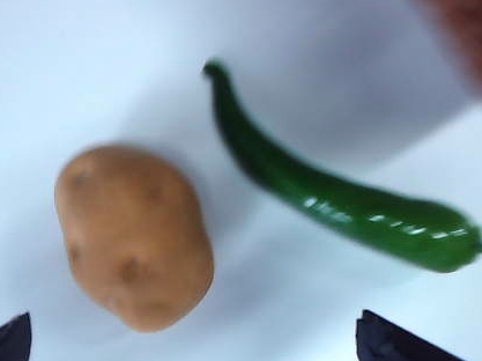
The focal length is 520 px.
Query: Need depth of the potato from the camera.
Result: 0.204 m
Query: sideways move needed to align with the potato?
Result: 0.022 m left
